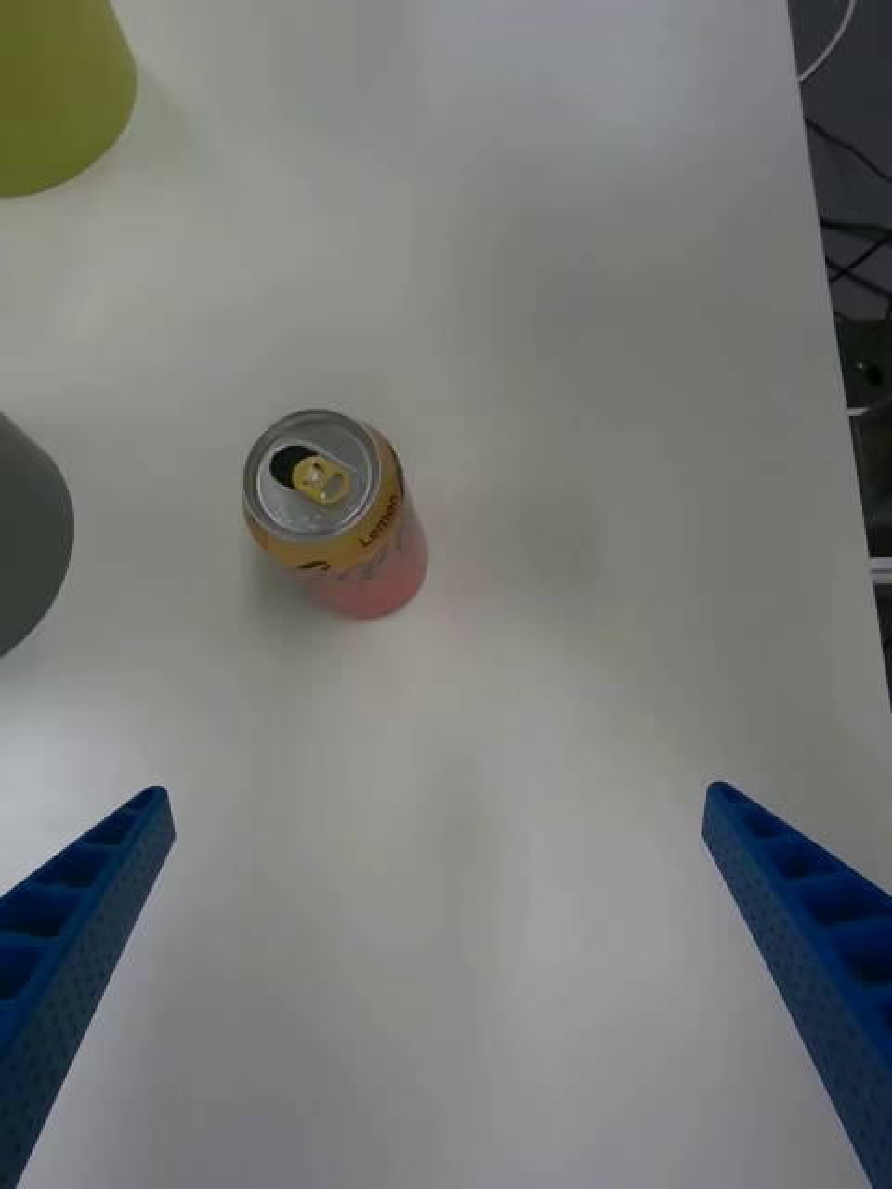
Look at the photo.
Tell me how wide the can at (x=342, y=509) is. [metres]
0.061 metres

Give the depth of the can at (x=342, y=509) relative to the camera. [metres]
Estimated at 0.273 metres.

